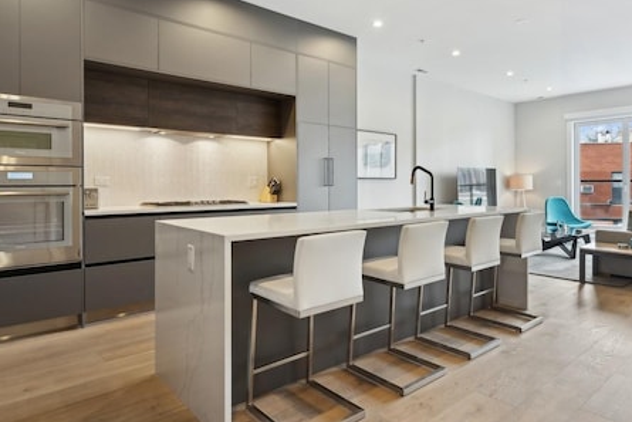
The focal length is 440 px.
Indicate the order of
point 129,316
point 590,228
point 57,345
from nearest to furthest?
point 57,345, point 129,316, point 590,228

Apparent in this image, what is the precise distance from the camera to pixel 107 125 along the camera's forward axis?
159 inches

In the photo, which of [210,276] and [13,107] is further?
[13,107]

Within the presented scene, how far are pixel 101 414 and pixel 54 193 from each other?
6.03ft

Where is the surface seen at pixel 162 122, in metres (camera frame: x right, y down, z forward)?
(-1.46, -0.85, 4.29)

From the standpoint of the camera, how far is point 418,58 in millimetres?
6201

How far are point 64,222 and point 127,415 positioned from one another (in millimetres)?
1811

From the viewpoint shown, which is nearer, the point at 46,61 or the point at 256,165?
the point at 46,61

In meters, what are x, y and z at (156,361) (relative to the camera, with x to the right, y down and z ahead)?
(-0.93, 0.88, 2.65)

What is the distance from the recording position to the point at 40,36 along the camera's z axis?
130 inches

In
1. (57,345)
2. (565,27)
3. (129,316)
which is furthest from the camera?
(565,27)

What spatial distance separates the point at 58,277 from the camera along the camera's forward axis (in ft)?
11.3

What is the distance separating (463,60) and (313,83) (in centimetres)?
262

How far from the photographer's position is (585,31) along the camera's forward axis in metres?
4.97

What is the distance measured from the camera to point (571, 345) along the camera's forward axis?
297cm

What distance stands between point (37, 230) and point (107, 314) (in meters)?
0.87

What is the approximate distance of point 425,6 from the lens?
4388 mm

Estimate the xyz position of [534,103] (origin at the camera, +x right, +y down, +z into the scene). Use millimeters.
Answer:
(4674, -2305, 9040)

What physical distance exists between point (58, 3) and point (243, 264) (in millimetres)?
2625

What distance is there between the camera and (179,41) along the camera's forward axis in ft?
13.0

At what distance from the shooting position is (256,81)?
4490 millimetres

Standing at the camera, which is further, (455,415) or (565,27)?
(565,27)

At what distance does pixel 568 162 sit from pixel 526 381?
7.47 metres
